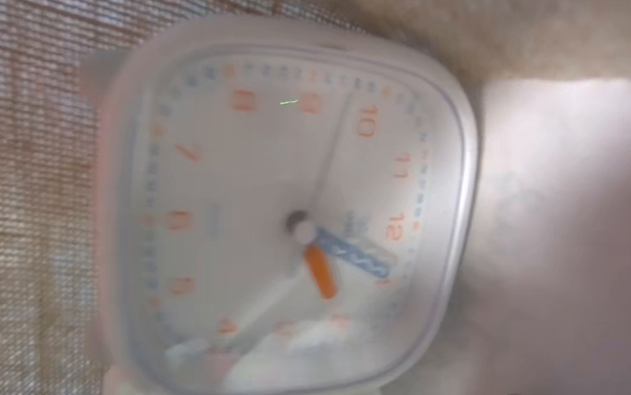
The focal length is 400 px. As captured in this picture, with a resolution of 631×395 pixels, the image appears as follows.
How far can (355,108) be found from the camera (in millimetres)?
112

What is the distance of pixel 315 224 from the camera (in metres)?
0.118

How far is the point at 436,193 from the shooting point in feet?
0.399

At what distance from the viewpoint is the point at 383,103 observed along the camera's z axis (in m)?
0.113

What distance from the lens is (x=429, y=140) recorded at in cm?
11.8

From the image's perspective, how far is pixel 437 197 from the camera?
0.122 m

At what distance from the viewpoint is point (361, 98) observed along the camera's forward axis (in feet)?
0.364

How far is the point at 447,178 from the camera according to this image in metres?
0.120
